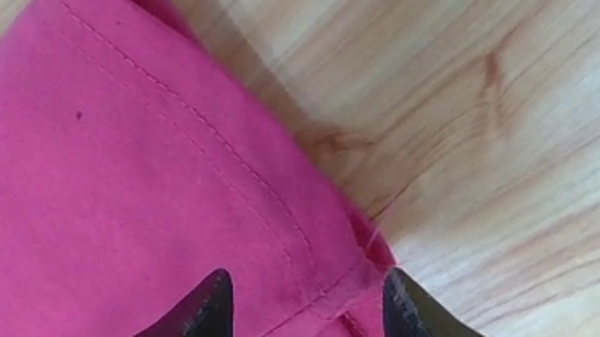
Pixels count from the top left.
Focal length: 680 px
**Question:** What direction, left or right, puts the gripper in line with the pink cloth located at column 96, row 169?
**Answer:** left

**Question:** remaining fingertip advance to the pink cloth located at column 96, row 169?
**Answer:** 3.7 cm

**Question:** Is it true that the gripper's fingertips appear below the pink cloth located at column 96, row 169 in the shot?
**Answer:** yes

